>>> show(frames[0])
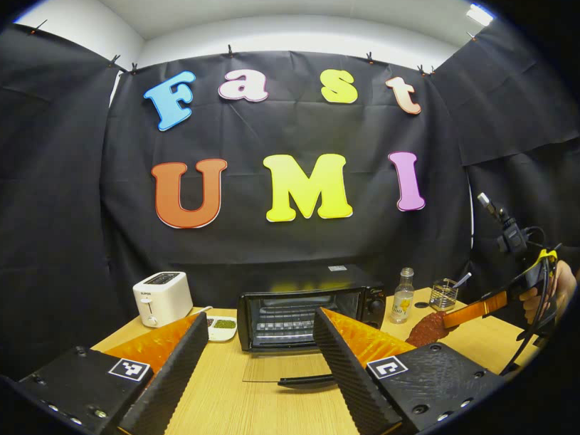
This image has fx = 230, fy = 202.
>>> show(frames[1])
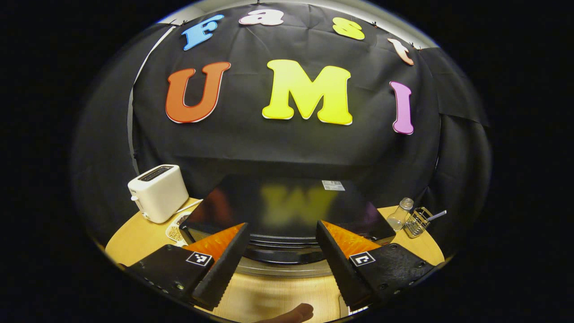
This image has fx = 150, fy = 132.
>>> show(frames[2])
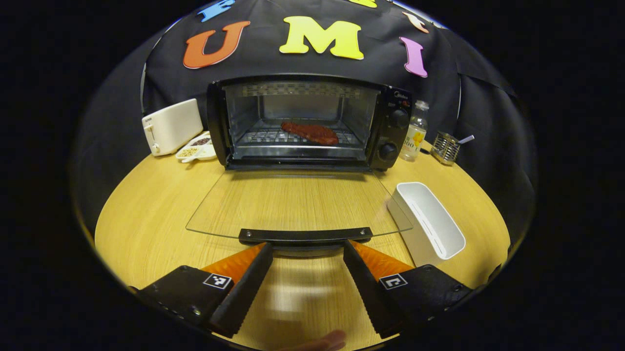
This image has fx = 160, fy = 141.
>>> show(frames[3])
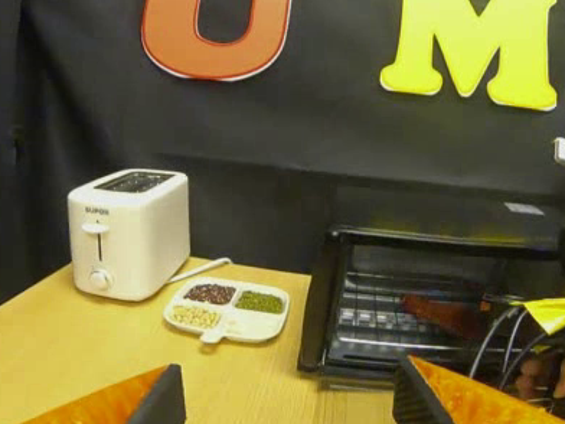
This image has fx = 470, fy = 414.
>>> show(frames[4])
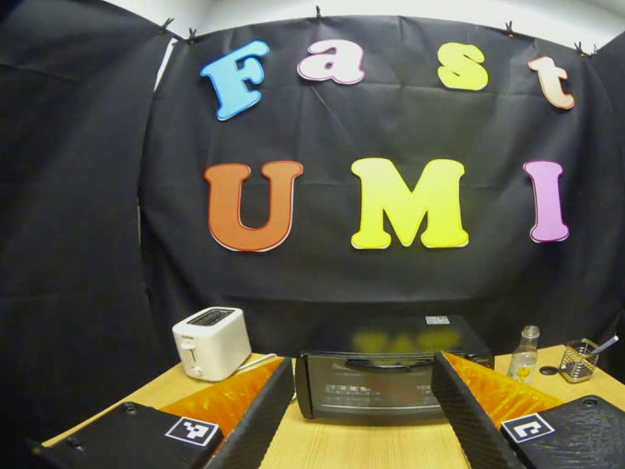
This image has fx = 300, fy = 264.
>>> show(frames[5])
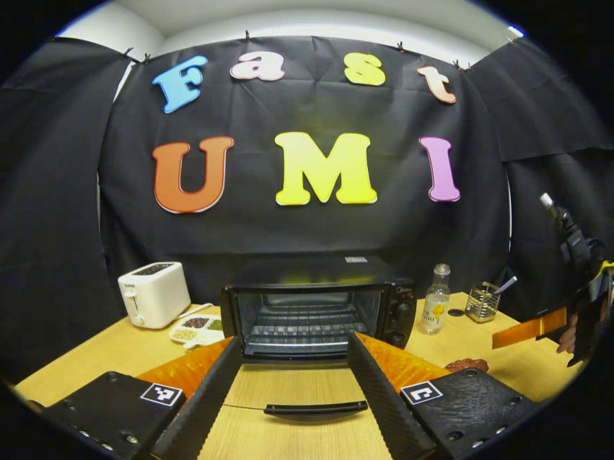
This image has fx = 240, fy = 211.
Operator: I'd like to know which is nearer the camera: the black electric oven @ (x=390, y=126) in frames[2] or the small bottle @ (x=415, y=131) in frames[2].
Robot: It's the black electric oven.
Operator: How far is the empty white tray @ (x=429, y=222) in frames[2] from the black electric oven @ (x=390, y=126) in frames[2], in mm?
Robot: Somewhere around 186 mm.
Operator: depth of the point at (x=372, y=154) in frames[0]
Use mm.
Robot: Around 882 mm.
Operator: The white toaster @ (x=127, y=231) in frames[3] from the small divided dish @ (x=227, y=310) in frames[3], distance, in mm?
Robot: They're about 163 mm apart.
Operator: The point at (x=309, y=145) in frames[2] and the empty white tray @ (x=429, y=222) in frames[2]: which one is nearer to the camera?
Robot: It looks like the empty white tray @ (x=429, y=222) in frames[2] is nearer.
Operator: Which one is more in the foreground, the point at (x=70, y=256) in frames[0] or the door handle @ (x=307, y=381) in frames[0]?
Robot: the door handle @ (x=307, y=381) in frames[0]
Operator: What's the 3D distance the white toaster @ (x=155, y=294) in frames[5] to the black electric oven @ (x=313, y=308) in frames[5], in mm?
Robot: Estimated: 391 mm.
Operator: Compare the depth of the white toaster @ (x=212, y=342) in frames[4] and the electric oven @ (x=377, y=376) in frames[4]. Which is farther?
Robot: Probably the white toaster.
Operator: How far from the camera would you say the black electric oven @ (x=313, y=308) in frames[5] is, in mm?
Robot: The depth is 539 mm.
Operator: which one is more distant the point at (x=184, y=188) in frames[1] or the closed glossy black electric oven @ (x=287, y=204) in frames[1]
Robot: The point at (x=184, y=188) in frames[1] sits farther back.
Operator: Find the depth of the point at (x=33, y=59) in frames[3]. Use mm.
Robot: 726 mm, roughly.
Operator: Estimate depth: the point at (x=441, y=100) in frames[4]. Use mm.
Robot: Roughly 772 mm from the viewpoint.
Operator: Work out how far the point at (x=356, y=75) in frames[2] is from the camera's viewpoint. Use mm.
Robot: 456 mm or so.
